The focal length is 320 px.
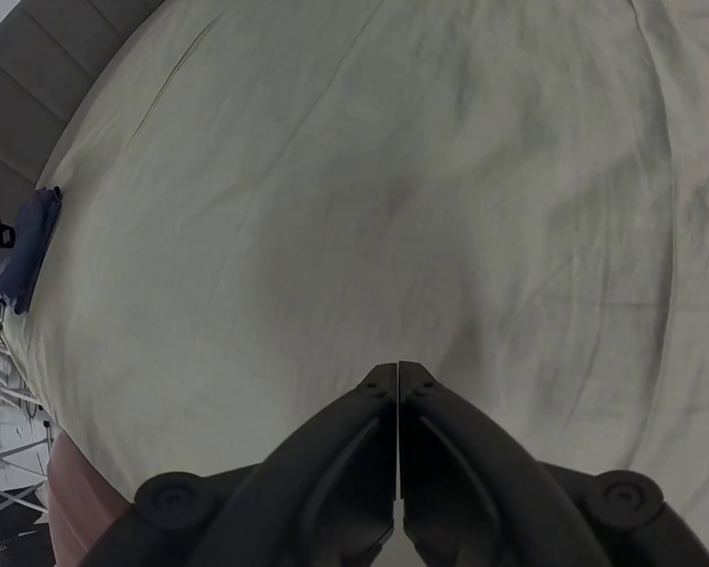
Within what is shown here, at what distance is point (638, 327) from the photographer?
10.3 cm

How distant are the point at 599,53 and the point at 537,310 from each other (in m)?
0.18

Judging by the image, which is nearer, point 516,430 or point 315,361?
point 516,430

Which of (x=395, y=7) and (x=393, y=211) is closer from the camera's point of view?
(x=393, y=211)

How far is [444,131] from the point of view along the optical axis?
0.515 feet

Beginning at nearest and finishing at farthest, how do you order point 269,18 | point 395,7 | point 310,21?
point 395,7
point 310,21
point 269,18

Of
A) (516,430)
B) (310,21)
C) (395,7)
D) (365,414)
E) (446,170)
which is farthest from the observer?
(310,21)

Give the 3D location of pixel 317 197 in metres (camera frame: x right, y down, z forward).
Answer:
(-0.022, -0.047, 0.175)

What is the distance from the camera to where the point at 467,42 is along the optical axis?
167 millimetres

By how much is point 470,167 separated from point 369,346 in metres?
0.10

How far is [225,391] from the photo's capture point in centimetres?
16.7

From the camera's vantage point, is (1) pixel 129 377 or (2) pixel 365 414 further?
(1) pixel 129 377

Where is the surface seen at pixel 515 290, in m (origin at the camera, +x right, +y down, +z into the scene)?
(0.069, 0.005, 0.127)

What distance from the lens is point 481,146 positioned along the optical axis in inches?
5.80

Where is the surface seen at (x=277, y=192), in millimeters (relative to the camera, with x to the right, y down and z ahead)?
(-47, -53, 186)

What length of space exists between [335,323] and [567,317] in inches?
4.15

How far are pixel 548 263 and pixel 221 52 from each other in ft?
1.22

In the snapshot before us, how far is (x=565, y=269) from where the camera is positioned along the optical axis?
0.12 m

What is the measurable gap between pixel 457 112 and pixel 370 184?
0.07m

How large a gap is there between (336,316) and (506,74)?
0.567 ft

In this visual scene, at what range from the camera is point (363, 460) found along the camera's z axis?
70 millimetres

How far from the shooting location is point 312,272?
0.17 meters

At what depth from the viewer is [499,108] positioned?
148mm
